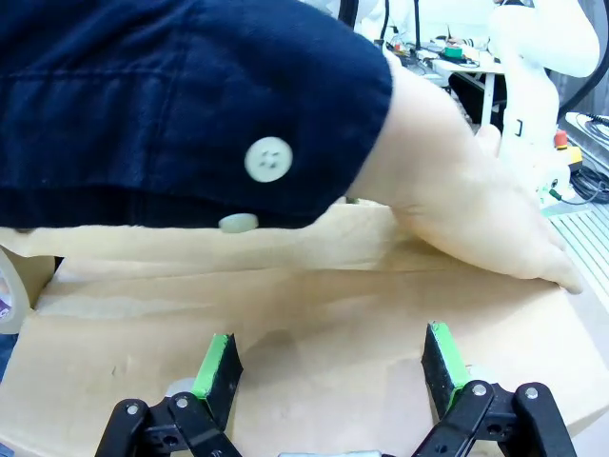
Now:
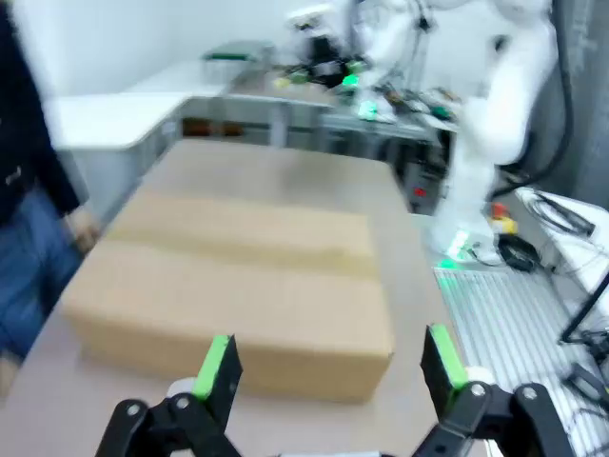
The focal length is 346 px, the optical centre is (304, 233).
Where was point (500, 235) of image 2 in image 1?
[570, 166]
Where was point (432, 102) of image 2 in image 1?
[438, 48]
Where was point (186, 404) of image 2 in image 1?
on the gripper
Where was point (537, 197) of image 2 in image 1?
[590, 118]
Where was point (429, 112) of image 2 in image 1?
[439, 57]
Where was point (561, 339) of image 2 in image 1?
out of view
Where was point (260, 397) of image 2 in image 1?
out of view
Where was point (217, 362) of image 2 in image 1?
on the gripper
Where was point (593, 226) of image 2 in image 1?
out of view
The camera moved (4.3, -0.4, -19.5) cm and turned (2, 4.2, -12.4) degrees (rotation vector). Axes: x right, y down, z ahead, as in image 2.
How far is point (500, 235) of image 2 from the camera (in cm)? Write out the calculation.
Match in image 1: (570, 166)
Lens distortion: too large to triangulate
Estimated depth ≈ 90.5 cm
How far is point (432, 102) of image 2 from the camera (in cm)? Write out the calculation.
Match in image 1: (438, 48)
Lens distortion: too large to triangulate
Estimated depth ≈ 204.1 cm
